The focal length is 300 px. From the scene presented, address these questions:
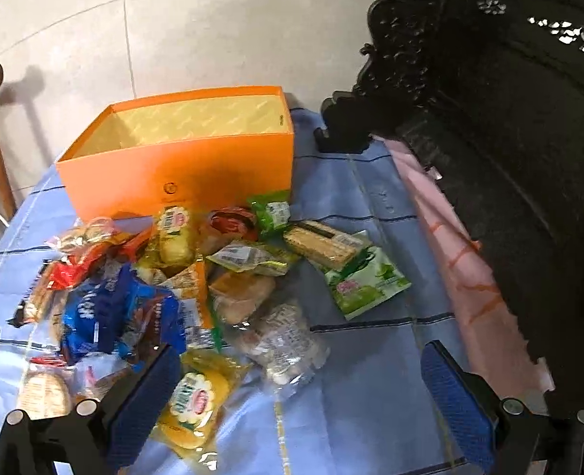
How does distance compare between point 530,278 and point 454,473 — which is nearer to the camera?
point 454,473

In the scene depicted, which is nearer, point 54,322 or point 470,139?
point 54,322

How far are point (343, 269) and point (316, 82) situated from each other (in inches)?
15.97

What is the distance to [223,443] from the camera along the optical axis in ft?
0.668

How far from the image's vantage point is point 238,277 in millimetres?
290

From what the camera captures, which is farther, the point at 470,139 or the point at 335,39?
the point at 335,39

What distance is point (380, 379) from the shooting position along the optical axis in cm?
25.2

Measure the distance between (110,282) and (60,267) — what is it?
0.099m

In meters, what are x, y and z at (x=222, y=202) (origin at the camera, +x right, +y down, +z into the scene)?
(-0.093, -0.048, 0.397)

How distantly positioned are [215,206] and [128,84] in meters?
0.356

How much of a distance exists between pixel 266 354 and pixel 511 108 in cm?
40.2

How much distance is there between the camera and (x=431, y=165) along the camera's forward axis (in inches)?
16.76

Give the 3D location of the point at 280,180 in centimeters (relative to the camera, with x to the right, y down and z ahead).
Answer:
(-1.5, -7.4, 38.4)

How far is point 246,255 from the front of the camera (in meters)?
0.282

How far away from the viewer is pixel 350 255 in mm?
318

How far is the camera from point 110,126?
1.475 feet

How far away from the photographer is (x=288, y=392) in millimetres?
237

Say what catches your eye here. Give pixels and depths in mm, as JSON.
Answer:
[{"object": "green pack", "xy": [365, 281], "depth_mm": 310}, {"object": "yellow cake pack", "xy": [194, 404], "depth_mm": 191}, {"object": "pink cloth", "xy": [460, 269], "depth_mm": 353}]
